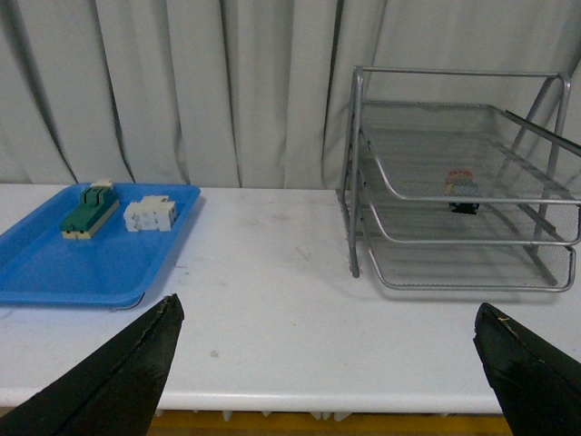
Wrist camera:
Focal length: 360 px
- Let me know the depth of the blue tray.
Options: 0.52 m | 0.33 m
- 0.52 m
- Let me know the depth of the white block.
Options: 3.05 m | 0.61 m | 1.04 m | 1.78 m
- 0.61 m
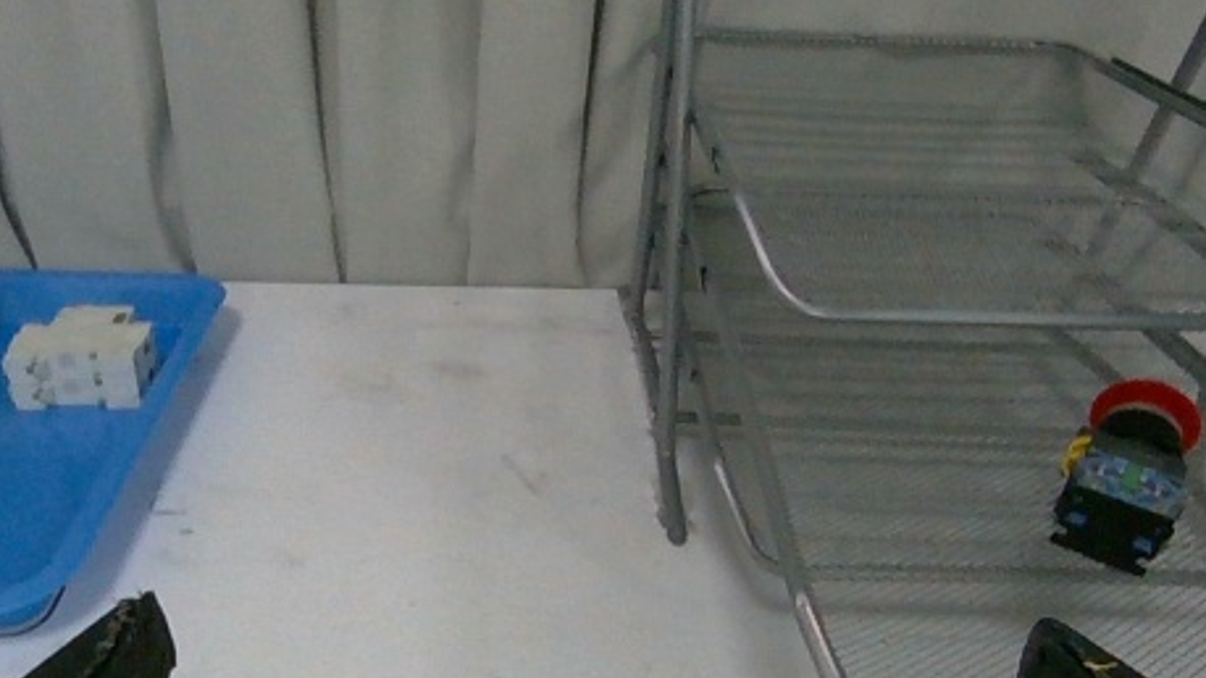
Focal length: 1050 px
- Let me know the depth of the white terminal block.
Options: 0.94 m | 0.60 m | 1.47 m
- 0.60 m
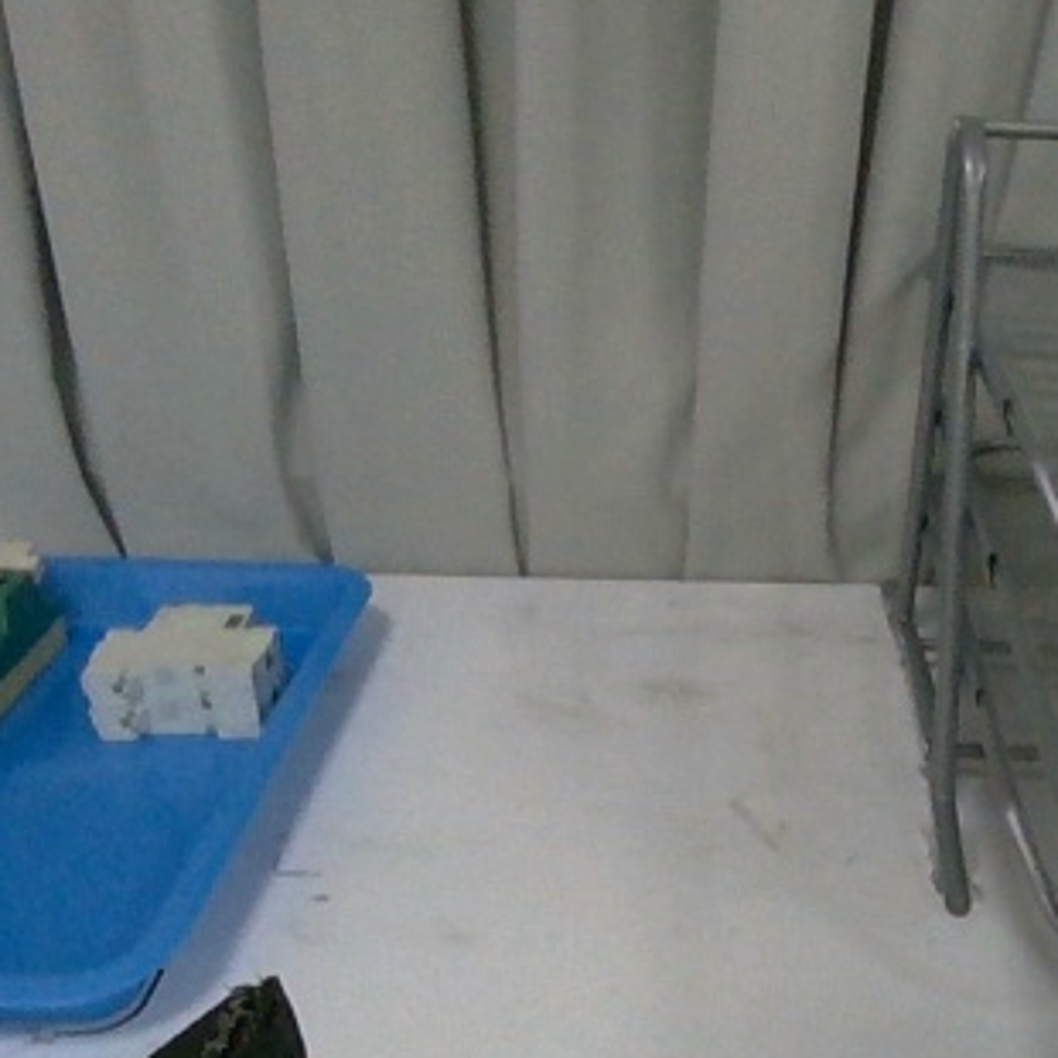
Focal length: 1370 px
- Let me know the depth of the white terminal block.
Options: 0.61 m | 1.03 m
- 0.61 m
